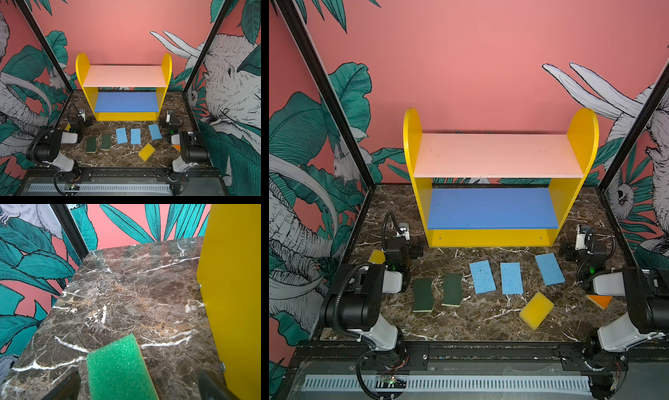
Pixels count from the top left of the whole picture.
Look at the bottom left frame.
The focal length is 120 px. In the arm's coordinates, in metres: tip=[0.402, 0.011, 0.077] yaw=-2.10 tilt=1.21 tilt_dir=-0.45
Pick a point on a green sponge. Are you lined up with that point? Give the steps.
Green sponge: at (118, 380)
Where the gripper would land if lowered vertically: (145, 389)
Error right in the picture ~ -0.029 m
Error up in the picture ~ 0.008 m
Picture right, in the arm's axes = (cos(yaw), sin(yaw)) = (cos(-2.10), sin(-2.10)) = (-0.505, -0.863)
Picture up, in the arm's axes = (-sin(yaw), cos(yaw)) = (0.863, -0.505)
Move = error right * picture right + error up * picture up = -0.029 * (-0.505, -0.863) + 0.008 * (0.863, -0.505) = (0.022, 0.021) m
Goal = tip + move = (0.402, 0.011) + (0.022, 0.021) = (0.424, 0.032) m
Distance to move = sqrt(0.022**2 + 0.021**2) = 0.030 m
Lined up (within 0.02 m)? 0.030 >= 0.02, so no
